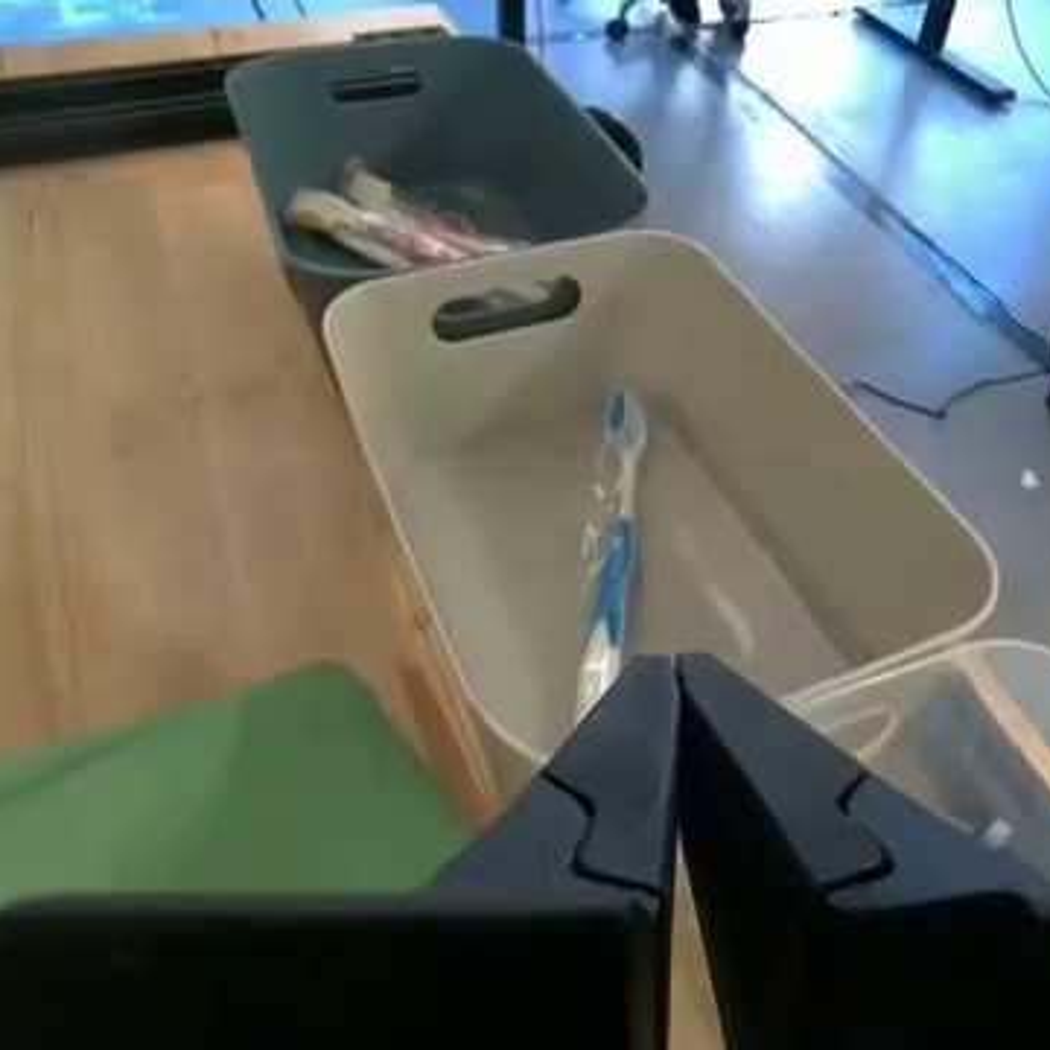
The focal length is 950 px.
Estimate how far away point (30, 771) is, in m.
0.263
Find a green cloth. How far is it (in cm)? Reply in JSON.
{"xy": [263, 791], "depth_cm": 26.1}
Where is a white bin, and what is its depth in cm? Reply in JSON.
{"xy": [815, 567], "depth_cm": 32.1}
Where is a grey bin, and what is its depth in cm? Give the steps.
Position in the image: (444, 106)
Edges: (261, 194), (572, 104)
Span in the image = √((572 − 261)² + (194 − 104)²) = 324 px
Real span ≈ 15.4 cm
Depth = focal length × real span / span in the image = 950 × 15.4 / 324 = 45.2 cm
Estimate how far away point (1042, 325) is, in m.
1.967
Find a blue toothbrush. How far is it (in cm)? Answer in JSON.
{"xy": [625, 427], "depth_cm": 36.5}
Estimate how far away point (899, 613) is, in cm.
28.3
